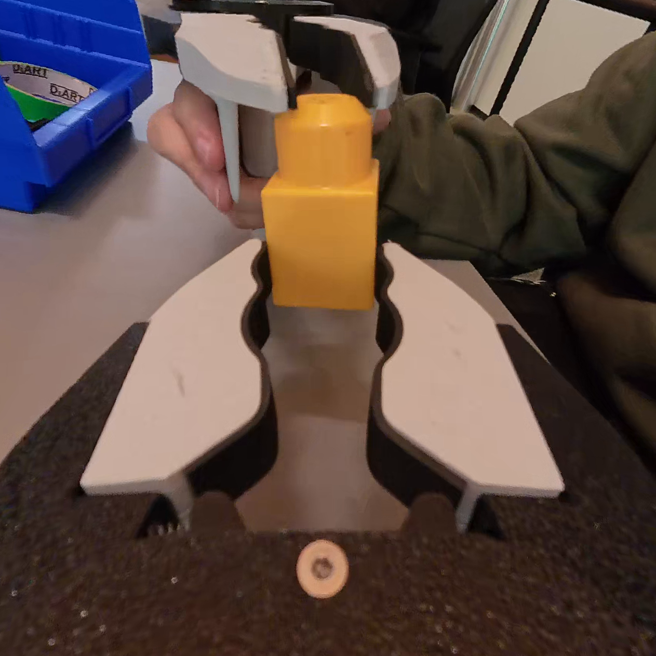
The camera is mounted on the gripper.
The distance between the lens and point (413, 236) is 13.0 in.
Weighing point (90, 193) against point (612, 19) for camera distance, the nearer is point (90, 193).
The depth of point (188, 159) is 7.4 in.
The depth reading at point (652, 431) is 10.8 in.
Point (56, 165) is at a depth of 9.7 in.
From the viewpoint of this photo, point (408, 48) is 39.6 in away.
